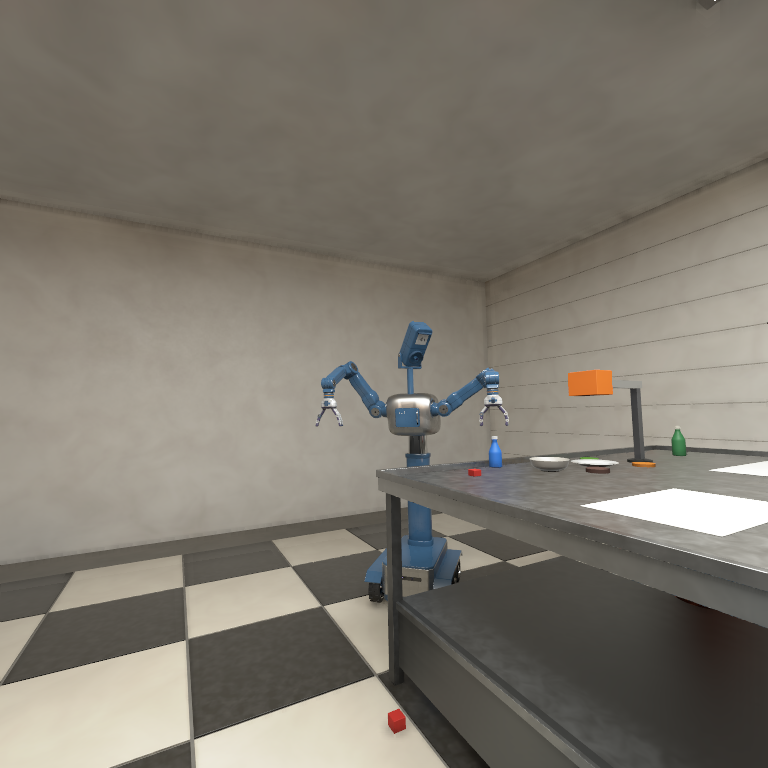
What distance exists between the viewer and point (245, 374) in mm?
4237

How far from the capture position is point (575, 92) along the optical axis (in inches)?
94.36

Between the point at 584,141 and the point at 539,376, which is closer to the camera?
the point at 584,141

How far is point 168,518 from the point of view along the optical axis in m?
3.815

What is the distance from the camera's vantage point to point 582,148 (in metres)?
2.910

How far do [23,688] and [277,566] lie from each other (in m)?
1.548

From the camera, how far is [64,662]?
6.298 ft

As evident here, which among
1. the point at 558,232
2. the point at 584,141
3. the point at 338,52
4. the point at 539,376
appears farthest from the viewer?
the point at 539,376

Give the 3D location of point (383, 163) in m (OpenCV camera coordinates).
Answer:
(-0.004, -1.672, 3.041)

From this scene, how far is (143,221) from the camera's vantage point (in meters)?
3.868

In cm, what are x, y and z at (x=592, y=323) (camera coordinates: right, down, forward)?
(225.8, -65.5, 434.3)

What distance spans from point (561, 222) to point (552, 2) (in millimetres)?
2406

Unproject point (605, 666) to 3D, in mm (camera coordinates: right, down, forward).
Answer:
(706, 900, 1278)

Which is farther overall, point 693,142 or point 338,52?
point 693,142

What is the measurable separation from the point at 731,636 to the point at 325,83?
318.1cm

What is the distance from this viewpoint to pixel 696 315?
3.478m

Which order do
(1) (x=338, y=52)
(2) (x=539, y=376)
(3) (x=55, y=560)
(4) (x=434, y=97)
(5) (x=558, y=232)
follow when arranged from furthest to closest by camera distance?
(2) (x=539, y=376) > (5) (x=558, y=232) > (3) (x=55, y=560) > (4) (x=434, y=97) > (1) (x=338, y=52)

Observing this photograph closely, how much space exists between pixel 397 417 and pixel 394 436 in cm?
248.9

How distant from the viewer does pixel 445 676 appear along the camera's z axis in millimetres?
1436

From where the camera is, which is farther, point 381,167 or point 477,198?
point 477,198

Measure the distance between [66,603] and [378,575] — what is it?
1990 mm

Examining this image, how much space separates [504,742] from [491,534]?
2.737 meters

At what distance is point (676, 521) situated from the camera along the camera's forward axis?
100.5cm
